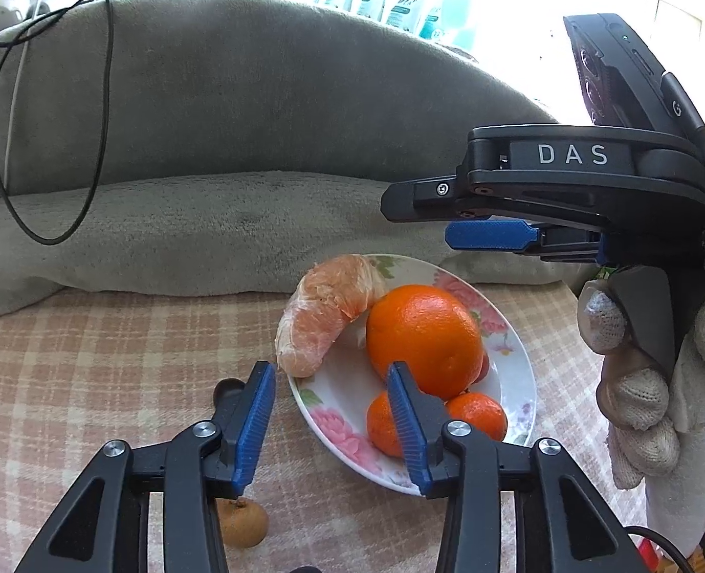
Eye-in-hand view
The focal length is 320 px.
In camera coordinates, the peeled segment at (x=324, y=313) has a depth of 0.162 metres.
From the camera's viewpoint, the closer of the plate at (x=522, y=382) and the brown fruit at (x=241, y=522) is the brown fruit.
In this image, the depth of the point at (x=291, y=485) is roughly 0.141 metres.
